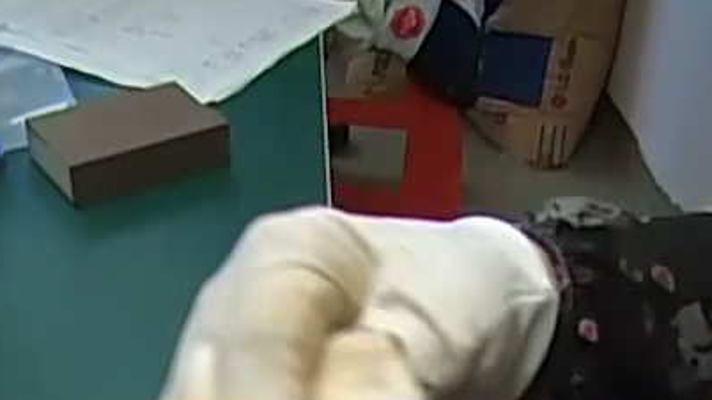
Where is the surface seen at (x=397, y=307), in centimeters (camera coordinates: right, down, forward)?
(0.9, 2.3, 21.4)

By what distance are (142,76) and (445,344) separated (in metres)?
0.50

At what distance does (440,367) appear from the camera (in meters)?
0.21

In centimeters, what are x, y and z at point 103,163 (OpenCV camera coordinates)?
(-13.3, -1.9, 52.1)

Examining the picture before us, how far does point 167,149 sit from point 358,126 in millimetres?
1688

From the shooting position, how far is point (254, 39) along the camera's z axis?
747mm

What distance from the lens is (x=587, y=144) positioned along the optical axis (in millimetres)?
2660

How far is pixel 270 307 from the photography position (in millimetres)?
196

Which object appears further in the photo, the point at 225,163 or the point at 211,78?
the point at 211,78

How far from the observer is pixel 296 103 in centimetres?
65.5

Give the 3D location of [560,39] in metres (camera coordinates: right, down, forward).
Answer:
(0.500, -0.393, 2.585)

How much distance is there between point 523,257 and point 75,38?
0.54 m

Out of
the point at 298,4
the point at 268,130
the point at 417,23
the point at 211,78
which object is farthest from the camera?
the point at 417,23

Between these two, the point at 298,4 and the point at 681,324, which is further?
the point at 298,4

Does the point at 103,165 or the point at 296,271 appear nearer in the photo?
the point at 296,271

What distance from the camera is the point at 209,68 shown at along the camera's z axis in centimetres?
70.8

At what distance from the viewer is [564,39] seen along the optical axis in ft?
8.57

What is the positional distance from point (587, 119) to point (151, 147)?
210.9 cm

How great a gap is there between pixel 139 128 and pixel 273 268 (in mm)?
356

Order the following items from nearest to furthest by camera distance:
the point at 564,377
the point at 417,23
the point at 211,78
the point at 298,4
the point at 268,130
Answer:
the point at 564,377, the point at 268,130, the point at 211,78, the point at 298,4, the point at 417,23

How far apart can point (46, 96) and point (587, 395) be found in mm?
477

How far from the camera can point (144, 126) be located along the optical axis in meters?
0.55

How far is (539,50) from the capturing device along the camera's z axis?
2426 mm
